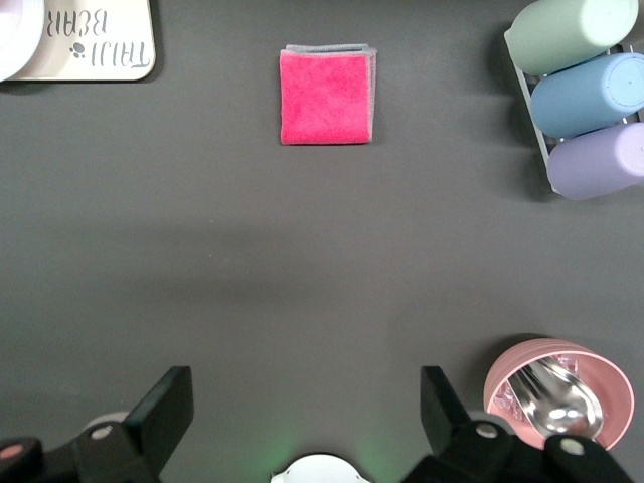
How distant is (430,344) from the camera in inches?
24.01

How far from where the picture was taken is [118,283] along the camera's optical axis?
609 mm

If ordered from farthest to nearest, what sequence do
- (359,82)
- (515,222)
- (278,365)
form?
1. (278,365)
2. (515,222)
3. (359,82)

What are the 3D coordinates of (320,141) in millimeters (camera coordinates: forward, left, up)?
(515, 6, 134)

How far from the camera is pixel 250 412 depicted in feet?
2.19

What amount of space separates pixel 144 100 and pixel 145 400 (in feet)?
1.66

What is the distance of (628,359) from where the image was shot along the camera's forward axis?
23.53 inches

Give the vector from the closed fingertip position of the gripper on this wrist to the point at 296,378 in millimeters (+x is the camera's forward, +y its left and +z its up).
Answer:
(479, 37, -165)

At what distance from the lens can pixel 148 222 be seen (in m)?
0.58

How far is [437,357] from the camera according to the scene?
0.62 metres

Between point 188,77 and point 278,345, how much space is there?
0.41m

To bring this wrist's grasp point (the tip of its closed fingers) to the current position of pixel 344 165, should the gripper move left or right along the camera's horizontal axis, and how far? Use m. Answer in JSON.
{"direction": "right", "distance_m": 0.038}

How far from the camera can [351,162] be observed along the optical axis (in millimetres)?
535

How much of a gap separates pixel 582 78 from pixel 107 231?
63.5 cm

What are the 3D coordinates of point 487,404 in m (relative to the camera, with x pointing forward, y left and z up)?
(0.536, -0.225, -0.223)

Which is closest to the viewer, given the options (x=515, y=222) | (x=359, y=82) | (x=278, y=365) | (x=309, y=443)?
(x=359, y=82)

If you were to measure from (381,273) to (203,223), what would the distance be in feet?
0.90

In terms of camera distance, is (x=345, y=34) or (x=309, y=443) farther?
(x=309, y=443)

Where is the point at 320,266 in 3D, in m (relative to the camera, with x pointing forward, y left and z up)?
(0.582, 0.007, -0.034)

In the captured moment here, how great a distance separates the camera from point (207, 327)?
62.4 centimetres

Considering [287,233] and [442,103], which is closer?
[442,103]

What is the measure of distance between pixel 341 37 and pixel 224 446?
686mm

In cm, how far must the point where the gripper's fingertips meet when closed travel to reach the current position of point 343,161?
41.0

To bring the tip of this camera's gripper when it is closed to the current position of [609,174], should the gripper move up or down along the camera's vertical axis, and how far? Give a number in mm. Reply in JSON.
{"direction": "up", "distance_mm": 129}

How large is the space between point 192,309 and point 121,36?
39.5 centimetres

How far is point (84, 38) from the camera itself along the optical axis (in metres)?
0.51

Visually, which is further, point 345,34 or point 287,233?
point 287,233
